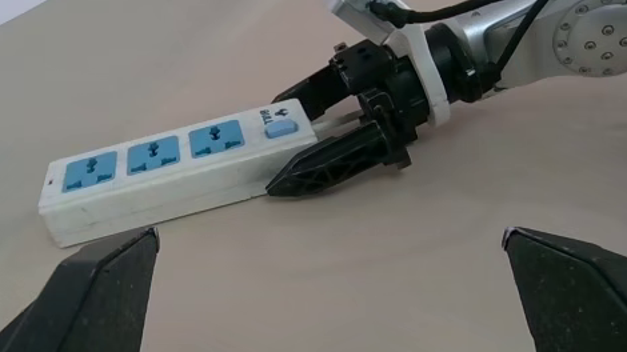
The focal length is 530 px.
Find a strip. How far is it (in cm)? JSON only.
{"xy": [154, 164], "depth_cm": 33.3}
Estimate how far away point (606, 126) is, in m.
0.342
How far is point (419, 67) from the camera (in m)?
0.306
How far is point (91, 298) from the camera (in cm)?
7.1
